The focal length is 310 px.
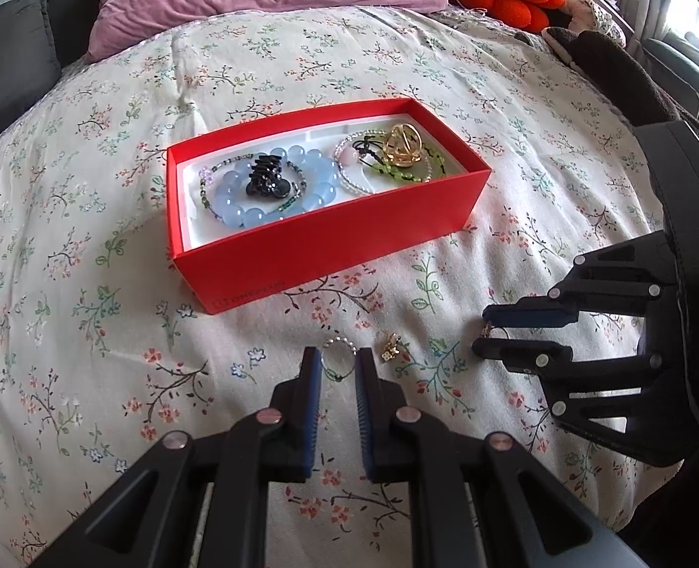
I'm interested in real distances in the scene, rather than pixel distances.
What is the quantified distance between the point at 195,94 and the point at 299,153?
0.656ft

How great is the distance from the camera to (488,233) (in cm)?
20.5

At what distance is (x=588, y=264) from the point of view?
0.443 ft

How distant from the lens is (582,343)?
0.164 m

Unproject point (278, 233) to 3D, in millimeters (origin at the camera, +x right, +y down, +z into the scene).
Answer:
(-31, -22, 130)

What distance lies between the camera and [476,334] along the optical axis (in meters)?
0.173

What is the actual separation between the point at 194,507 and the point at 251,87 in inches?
13.81

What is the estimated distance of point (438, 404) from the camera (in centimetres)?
15.0

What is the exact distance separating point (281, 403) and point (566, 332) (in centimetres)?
18.8

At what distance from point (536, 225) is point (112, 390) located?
322mm

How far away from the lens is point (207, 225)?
144mm

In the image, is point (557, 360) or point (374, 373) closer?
point (374, 373)

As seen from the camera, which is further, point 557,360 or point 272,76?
point 272,76

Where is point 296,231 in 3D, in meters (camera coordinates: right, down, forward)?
(-0.024, -0.024, 0.135)

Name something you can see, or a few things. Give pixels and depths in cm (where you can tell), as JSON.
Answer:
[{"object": "blue bead bracelet", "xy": [321, 195]}, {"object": "small silver beaded ring", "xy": [338, 359]}, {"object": "small gold charm", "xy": [389, 348], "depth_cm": 16.2}, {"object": "black clip", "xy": [264, 178], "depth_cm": 14.8}, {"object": "red box", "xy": [328, 246], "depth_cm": 15.6}]

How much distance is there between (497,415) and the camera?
0.482ft

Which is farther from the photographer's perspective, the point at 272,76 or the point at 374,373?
the point at 272,76

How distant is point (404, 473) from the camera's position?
0.066 meters
